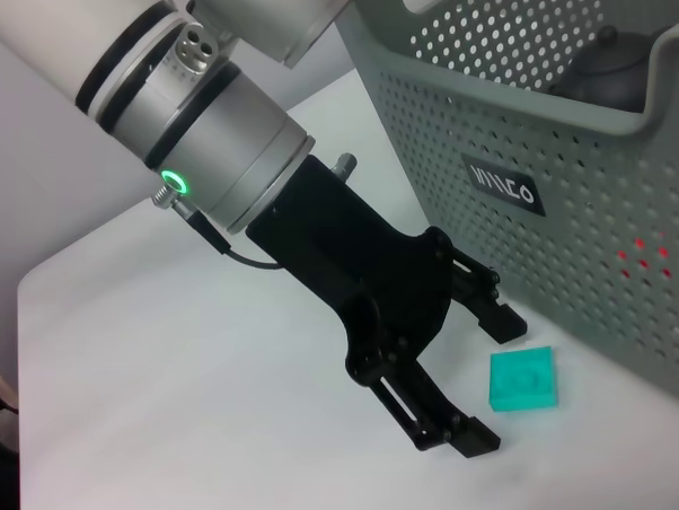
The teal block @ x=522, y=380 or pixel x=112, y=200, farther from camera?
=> pixel x=112, y=200
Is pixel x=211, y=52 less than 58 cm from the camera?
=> yes
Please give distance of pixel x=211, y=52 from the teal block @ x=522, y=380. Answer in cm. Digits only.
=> 21.1
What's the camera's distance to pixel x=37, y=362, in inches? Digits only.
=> 23.0
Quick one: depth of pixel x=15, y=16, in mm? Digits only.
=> 255
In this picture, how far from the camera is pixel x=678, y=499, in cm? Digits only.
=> 27.3
